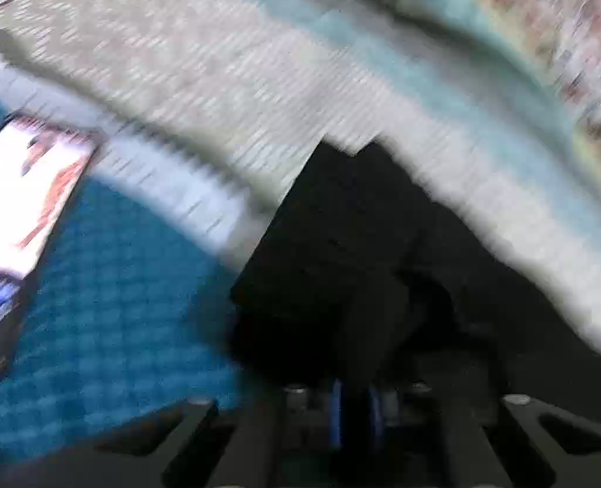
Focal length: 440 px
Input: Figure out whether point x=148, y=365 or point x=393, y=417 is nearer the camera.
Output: point x=393, y=417
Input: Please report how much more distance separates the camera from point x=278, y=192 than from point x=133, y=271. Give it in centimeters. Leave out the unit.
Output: 6.5
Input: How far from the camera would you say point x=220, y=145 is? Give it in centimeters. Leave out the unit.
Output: 27.0
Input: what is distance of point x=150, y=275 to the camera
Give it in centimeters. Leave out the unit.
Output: 20.1
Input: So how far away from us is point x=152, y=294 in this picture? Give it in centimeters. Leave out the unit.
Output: 19.5
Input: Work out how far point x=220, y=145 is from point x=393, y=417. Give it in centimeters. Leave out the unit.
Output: 21.7
